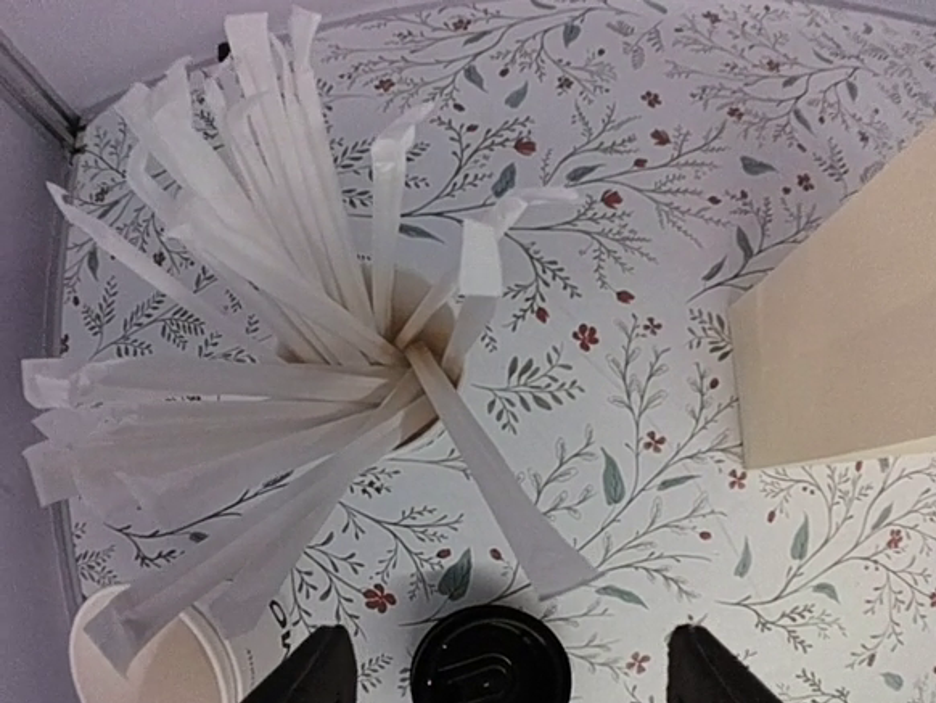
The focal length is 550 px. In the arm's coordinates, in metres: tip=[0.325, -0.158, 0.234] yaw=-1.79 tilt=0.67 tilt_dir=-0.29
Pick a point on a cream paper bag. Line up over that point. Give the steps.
Cream paper bag: pixel (880, 345)
Where the gripper would land: (489, 550)
Error right in the image ~ 0.160 m
Error up in the image ~ 0.087 m
Image right, in the arm's axes = (cos(yaw), sin(yaw)) = (cos(-1.79), sin(-1.79)) = (-0.217, -0.976)
Image up, in the arm's axes = (-sin(yaw), cos(yaw)) = (0.976, -0.217)
Move = error right * image right + error up * image up = 0.160 * (-0.217, -0.976) + 0.087 * (0.976, -0.217) = (0.050, -0.175) m
Target = tip + move = (0.325, -0.158) + (0.050, -0.175) = (0.375, -0.333) m
Length of the move = sqrt(0.050**2 + (-0.175)**2) = 0.182 m
Lined up before the move (within 0.02 m)? 0.182 >= 0.02, so no
